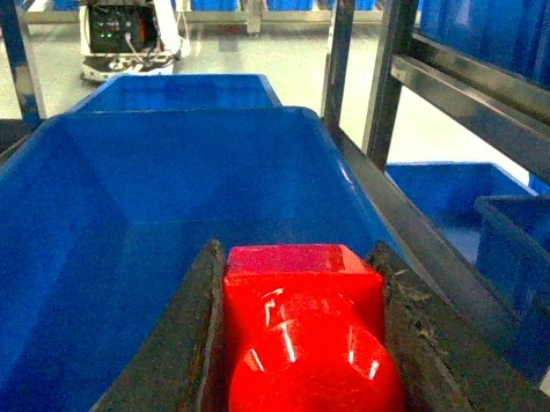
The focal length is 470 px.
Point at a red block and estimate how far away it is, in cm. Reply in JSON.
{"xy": [306, 351], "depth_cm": 7.0}
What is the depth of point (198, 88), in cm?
106.7
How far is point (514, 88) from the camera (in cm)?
63.9
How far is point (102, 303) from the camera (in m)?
0.508
